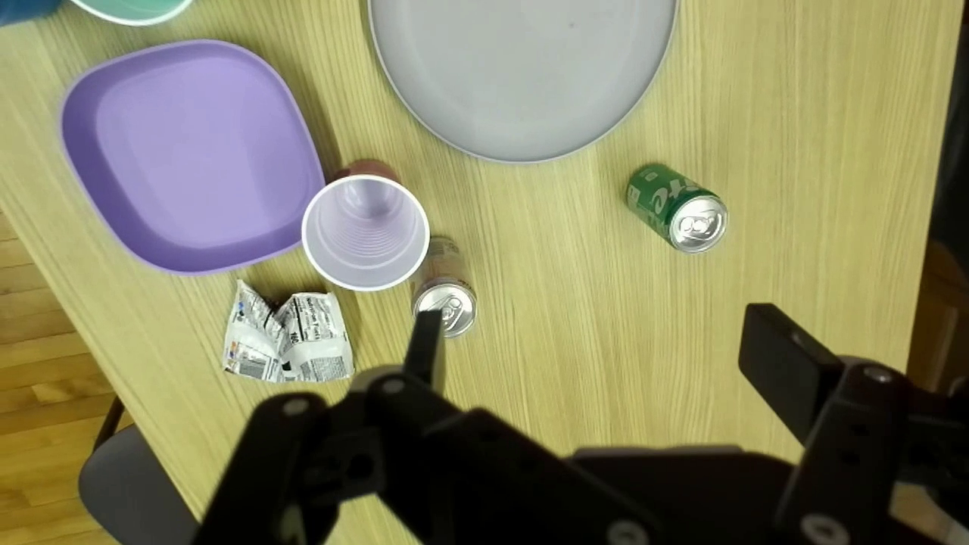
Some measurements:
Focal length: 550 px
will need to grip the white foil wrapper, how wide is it about 11.8 centimetres
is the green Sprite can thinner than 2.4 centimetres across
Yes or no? no
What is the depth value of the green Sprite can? about 46.6 centimetres
